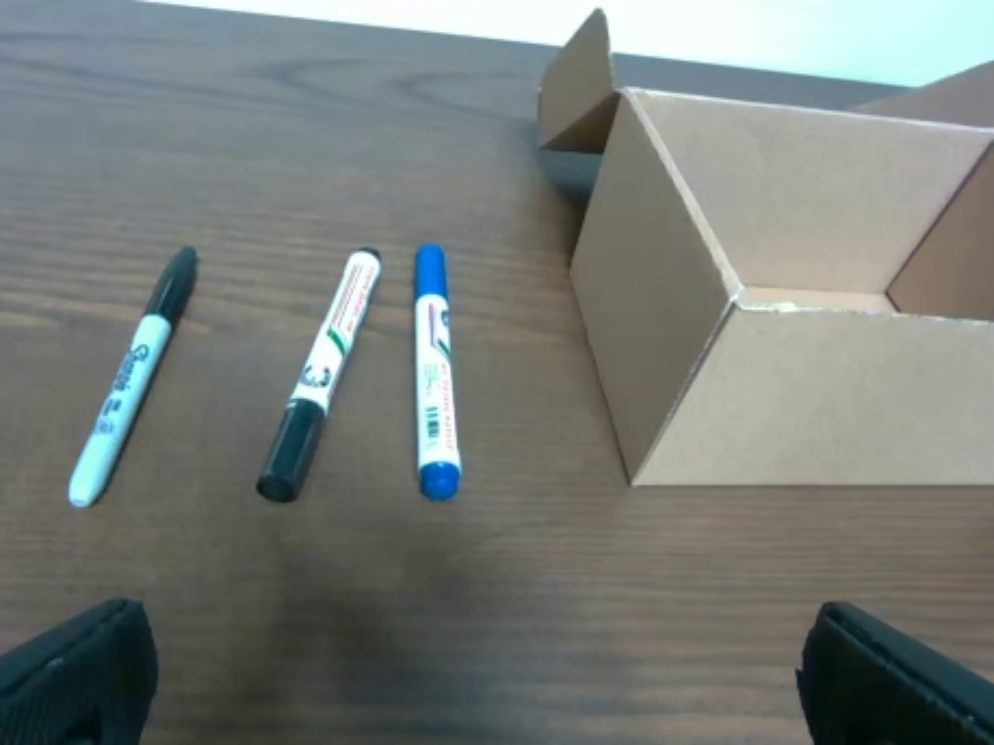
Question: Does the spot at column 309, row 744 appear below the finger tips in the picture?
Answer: yes

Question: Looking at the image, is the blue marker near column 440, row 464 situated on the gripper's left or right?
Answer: left

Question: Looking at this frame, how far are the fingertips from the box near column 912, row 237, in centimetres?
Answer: 38.3 cm

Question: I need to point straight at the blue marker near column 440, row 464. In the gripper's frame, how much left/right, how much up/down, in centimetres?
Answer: left: 1.1 cm / down: 6.5 cm

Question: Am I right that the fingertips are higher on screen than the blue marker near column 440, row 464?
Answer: no

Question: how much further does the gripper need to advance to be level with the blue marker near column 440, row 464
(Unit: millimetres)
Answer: 148 mm

